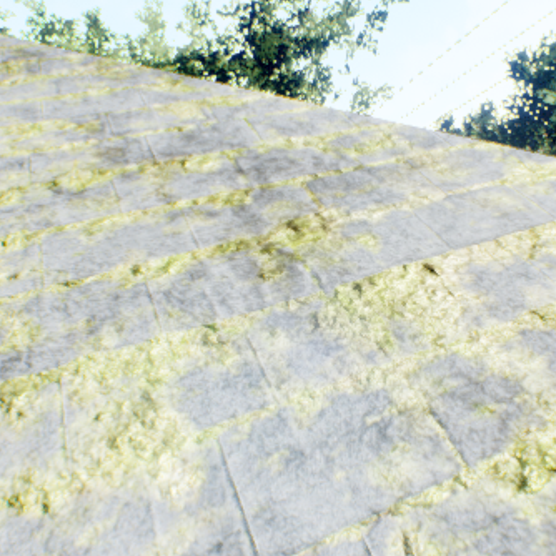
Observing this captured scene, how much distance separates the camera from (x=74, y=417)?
138 centimetres

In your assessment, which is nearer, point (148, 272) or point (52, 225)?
point (148, 272)

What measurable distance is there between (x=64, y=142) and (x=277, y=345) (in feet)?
5.49

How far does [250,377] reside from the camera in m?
1.44

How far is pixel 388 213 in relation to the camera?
2012mm

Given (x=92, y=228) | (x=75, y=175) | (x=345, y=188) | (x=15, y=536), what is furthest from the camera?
(x=75, y=175)

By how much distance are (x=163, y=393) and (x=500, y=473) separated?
84cm

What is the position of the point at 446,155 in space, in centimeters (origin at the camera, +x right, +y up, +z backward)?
(79, 57, -237)

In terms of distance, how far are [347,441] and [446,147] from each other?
168cm

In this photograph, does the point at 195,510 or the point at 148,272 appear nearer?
the point at 195,510

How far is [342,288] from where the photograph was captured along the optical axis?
1687 millimetres

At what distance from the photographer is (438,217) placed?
1977mm

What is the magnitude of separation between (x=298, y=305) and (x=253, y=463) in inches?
21.2

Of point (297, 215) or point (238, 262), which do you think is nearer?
point (238, 262)

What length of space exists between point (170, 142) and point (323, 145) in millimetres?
714

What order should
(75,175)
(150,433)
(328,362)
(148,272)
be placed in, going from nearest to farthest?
(150,433), (328,362), (148,272), (75,175)

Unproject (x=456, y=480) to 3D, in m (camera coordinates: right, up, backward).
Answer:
(0.40, -0.45, -1.15)

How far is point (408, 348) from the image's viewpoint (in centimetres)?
147

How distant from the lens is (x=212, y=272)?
179 centimetres

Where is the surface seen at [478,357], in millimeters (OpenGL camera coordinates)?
(563, -220, -1424)

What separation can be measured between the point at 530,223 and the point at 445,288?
0.55 metres

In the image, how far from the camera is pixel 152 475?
4.06 feet

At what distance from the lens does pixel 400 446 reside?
123cm
